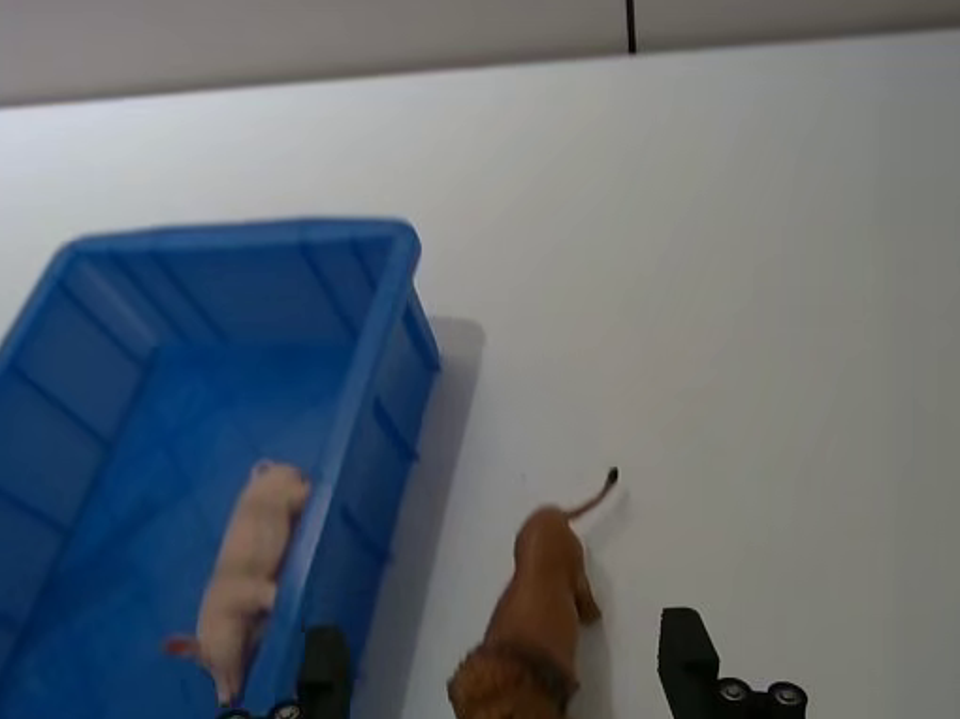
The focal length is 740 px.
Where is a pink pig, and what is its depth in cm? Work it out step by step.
Pixel: (241, 593)
Edge pixels: (203, 665), (300, 472)
Span in the image = sqrt((300 - 203)^2 + (665 - 472)^2) = 216 px
Actual span: about 7.9 cm
Distance from the camera = focal length * actual span / span in the image = 740 * 7.9 / 216 = 27.1 cm
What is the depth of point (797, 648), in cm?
25.1
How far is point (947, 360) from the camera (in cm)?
29.3
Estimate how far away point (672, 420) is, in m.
0.31
